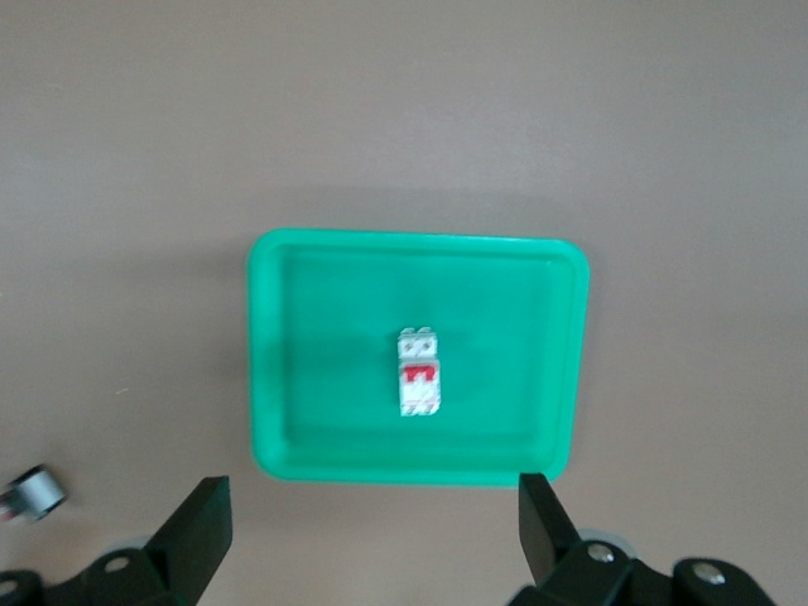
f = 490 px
> For the gripper to line up with the green tray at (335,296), what vertical move in the end effector's frame is needed?
Jog 3 centimetres up.
> Which side of the fingers is the green tray on, and how far over?
6 centimetres left to line up with the green tray.
> Forward gap along the tool axis between gripper tips and the green tray?
Roughly 35 centimetres.
